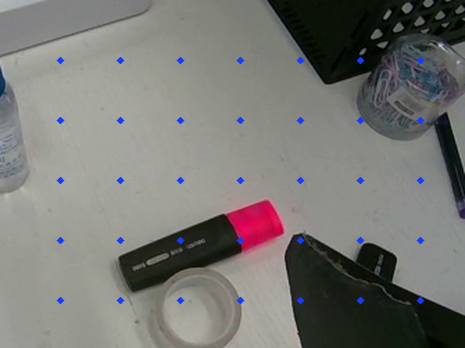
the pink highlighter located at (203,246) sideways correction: Right 3.6 cm.
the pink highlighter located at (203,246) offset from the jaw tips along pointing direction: 10.1 cm.
